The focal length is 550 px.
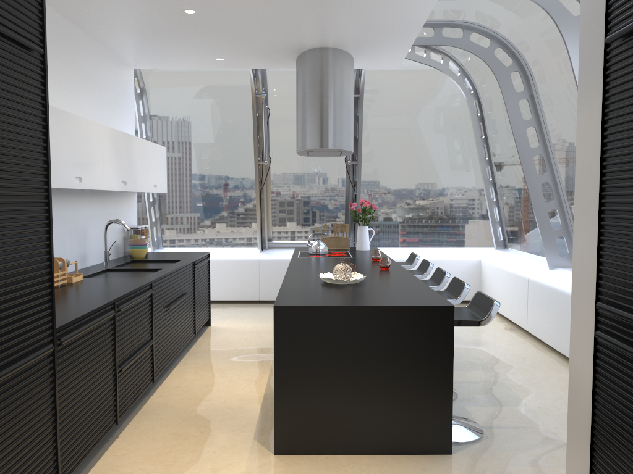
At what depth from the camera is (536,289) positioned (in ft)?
18.2

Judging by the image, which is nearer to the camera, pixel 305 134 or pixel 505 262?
pixel 305 134

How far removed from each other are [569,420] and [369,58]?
414 centimetres

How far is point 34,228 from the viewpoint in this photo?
233 centimetres

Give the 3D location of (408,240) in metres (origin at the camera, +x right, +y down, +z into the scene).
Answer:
(1.35, 0.05, 8.03)

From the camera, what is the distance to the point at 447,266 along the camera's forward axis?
756 centimetres

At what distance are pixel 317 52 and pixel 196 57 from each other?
129cm

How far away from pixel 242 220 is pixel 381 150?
2.21m

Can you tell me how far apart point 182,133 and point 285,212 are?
5.86 ft

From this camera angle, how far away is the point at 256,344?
18.0 feet

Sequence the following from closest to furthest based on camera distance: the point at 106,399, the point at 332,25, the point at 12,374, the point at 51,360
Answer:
the point at 12,374 → the point at 51,360 → the point at 106,399 → the point at 332,25

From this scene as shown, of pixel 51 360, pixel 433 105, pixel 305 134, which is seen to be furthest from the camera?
pixel 433 105

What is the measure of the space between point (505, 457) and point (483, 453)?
0.12 meters

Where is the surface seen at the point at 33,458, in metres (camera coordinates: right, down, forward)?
(-1.19, 0.93, 2.31)

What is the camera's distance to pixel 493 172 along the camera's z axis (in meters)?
7.59

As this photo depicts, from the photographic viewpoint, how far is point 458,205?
784 centimetres

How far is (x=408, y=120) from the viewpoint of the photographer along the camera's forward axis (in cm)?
743

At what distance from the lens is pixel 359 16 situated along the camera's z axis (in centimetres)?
435

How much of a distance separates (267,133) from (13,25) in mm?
5338

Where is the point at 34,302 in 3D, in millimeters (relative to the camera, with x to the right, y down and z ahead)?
(-1193, 278, 2317)

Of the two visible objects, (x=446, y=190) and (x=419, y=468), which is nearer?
(x=419, y=468)

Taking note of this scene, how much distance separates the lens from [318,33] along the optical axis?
15.7 feet

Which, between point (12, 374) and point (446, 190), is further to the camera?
point (446, 190)
